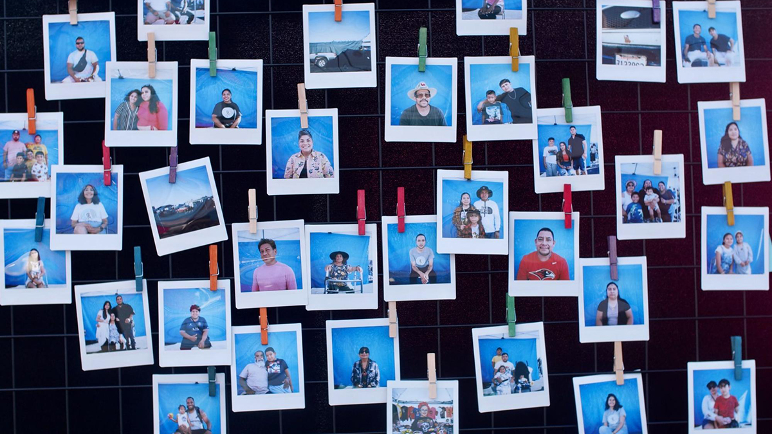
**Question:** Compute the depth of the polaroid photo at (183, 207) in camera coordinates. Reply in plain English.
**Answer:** Roughly 92.5 centimeters from the viewpoint.

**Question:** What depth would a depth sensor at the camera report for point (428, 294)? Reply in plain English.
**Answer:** It's roughly 93.4 centimeters from the lens.

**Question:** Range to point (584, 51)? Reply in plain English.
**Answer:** About 94.8 centimeters.

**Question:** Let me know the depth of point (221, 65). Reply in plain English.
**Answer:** Close to 92.6 centimeters.

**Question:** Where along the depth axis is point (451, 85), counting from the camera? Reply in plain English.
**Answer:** About 93.6 centimeters from the camera.

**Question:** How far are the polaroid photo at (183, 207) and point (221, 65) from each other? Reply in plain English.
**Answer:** 14.7 centimeters

